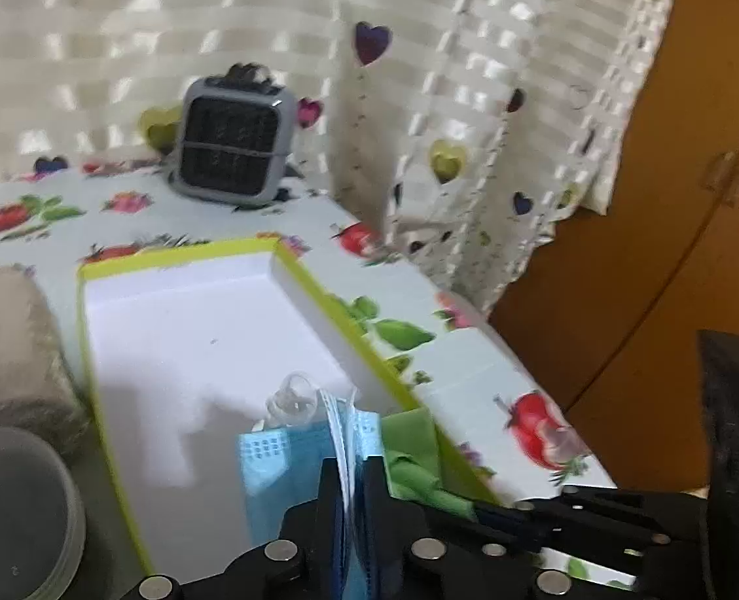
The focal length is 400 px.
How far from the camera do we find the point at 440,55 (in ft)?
1.461

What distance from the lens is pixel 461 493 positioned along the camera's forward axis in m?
0.185

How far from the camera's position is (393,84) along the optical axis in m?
0.483

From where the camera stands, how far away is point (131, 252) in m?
0.294

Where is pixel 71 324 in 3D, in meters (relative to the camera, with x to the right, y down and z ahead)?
(-0.196, 0.008, 0.213)

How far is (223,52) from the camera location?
0.413 metres

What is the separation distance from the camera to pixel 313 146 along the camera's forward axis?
586 millimetres

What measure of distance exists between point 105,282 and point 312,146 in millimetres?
429

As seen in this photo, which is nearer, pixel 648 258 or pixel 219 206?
pixel 219 206

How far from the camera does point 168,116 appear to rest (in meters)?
0.430

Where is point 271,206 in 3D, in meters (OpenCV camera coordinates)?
(-0.107, -0.107, 0.435)

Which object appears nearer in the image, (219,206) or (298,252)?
(298,252)

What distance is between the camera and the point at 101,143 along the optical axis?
1.299ft

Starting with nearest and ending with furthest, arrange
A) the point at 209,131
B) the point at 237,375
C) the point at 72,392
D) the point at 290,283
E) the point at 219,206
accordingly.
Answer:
the point at 72,392
the point at 237,375
the point at 290,283
the point at 209,131
the point at 219,206

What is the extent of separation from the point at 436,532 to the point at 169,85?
0.523m

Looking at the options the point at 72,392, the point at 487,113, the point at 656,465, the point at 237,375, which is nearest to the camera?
the point at 72,392

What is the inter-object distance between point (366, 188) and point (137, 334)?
17.02 inches

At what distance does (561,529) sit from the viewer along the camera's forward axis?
129 mm

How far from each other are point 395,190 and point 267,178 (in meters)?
0.215

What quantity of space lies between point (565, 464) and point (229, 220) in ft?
1.211

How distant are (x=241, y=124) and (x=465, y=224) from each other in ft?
2.161

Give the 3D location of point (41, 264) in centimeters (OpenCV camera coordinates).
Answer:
(-26.4, -4.3, 24.9)

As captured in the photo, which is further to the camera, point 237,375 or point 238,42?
point 238,42
